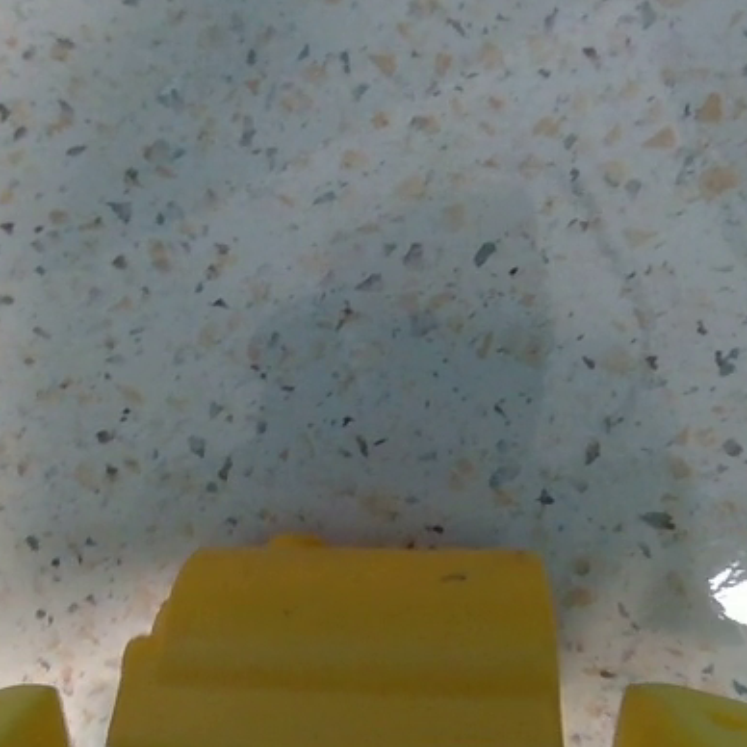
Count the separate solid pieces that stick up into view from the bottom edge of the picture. Three pieces
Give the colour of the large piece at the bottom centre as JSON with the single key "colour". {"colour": "yellow"}
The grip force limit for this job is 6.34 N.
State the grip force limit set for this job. 6.34 N
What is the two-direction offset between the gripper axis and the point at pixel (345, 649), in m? right 0.001 m, up 0.016 m
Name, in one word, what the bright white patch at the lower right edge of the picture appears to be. Reflection
